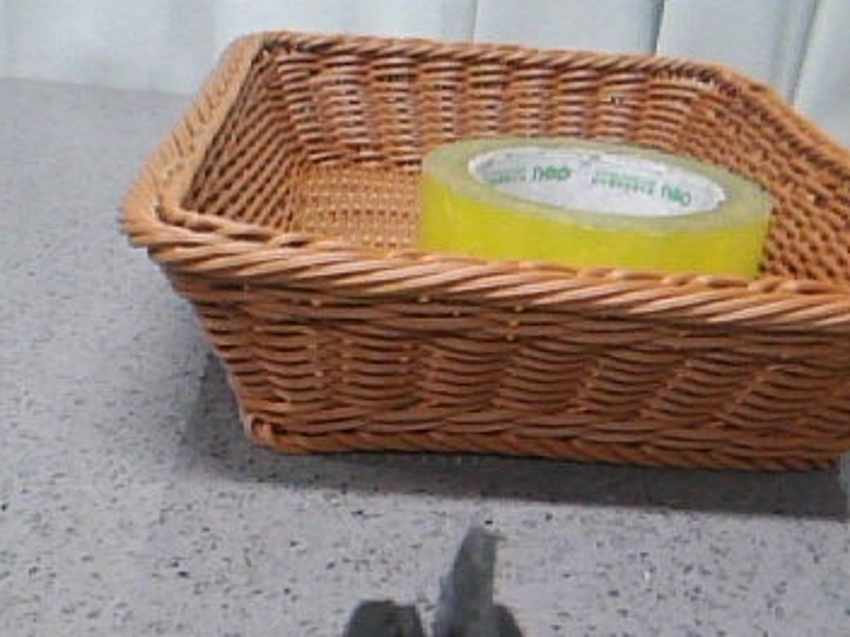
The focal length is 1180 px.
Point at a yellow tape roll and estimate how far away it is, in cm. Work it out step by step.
Pixel: (616, 225)
Edge pixels: (421, 188), (767, 220)
Span in the image = √((767 − 421)² + (220 − 188)²) = 347 px
True span ≈ 10.4 cm
Depth = focal length × true span ÷ span in the image = 1180 × 10.4 ÷ 347 = 35.4 cm
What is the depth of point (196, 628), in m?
0.254
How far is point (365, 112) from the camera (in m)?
0.577
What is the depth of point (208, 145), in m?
0.377
